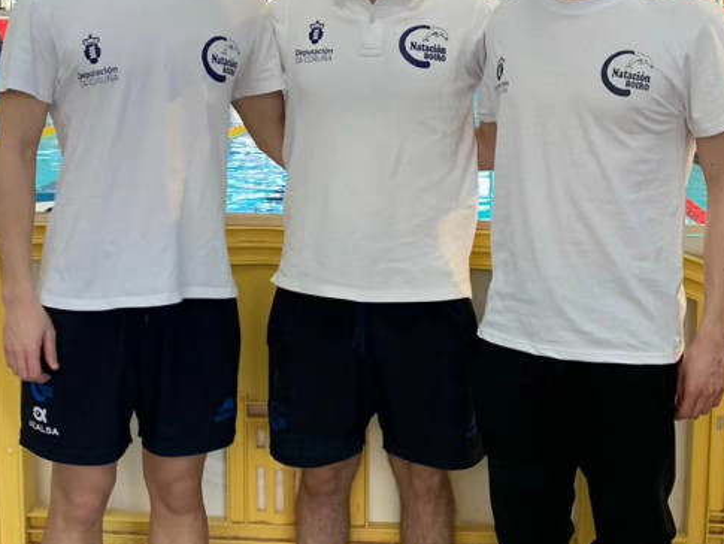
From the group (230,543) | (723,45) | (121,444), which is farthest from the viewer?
(230,543)

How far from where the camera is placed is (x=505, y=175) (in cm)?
183

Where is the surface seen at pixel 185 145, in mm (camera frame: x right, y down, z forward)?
(-327, -235, 1927)

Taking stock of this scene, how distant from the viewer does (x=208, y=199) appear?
1.97 meters

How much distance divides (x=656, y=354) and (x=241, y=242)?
0.97m

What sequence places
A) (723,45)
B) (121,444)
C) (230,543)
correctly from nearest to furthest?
(723,45)
(121,444)
(230,543)

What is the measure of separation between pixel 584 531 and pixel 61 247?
1273mm

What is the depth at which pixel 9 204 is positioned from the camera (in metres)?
1.91

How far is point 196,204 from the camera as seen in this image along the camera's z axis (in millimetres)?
1956

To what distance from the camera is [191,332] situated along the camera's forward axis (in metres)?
1.99

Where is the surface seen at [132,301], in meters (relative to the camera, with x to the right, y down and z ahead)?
(-0.42, 0.05, 1.92)

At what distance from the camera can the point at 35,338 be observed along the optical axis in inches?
75.1

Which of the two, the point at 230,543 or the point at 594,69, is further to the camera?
the point at 230,543

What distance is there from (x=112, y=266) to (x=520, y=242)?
75 centimetres

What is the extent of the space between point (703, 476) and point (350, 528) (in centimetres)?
80

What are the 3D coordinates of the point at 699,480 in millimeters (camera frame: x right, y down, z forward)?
(749, 463, 2282)

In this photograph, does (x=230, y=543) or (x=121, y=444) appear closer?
(x=121, y=444)

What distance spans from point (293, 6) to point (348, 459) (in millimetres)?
927

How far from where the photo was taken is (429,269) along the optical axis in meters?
1.97

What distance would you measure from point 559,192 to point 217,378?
753 mm

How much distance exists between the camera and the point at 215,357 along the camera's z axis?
201 cm

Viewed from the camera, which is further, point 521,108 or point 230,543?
point 230,543

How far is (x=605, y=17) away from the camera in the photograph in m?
1.74
